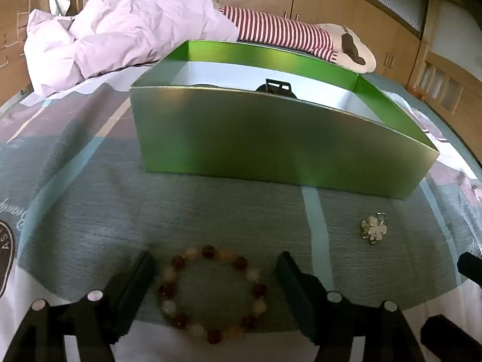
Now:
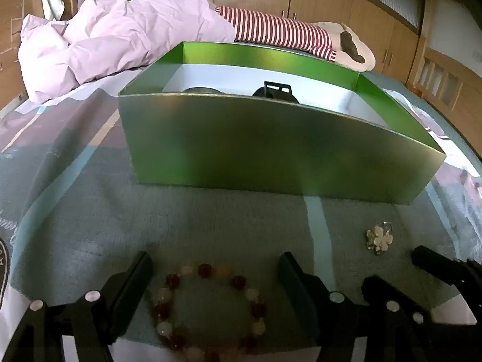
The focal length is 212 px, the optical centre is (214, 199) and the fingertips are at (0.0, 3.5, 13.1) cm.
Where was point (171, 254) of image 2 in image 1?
[176, 237]
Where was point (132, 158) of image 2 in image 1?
[141, 148]
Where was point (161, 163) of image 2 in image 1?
[168, 152]
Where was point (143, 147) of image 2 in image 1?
[151, 137]
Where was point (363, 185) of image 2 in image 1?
[359, 179]
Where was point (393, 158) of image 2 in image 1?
[388, 155]
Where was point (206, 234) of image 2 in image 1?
[210, 219]
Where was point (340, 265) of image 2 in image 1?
[336, 253]
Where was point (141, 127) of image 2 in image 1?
[151, 118]
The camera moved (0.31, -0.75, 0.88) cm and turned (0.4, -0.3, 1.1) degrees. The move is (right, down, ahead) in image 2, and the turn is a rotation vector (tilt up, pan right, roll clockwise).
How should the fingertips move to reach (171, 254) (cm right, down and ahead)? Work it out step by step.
In image 1: (176, 237)
Lens distortion: too large to triangulate
Estimated depth ~ 11.9 cm
Right of the camera = (x - centre x) * depth / focal length = (171 - 214) * 11.9 / 212 = -2.4 cm
Down from the camera = (y - centre y) * depth / focal length = (254 - 199) * 11.9 / 212 = 3.1 cm
From the fingertips = (right, down, depth) - fingertips = (-2.4, 3.1, 11.9) - (0.0, 3.5, 13.1) = (-2.4, -0.4, -1.2) cm
Would closing now pinch that exact spot? maybe
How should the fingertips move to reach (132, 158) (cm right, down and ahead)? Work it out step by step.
In image 1: (141, 148)
Lens distortion: small
With the camera's turn undone = (141, 148) rotated by (-0.4, 0.3, -1.1) degrees = (141, 151)
Parallax in x = 141 - 132 = 9 px, too small to triangulate
Estimated depth ~ 13.3 cm
Right of the camera ~ -5.5 cm
Down from the camera ~ -2.7 cm
From the fingertips = (right, down, depth) - fingertips = (-5.5, -2.7, 13.3) - (0.0, 3.5, 13.1) = (-5.5, -6.2, 0.2) cm
Would closing now pinch that exact spot? no
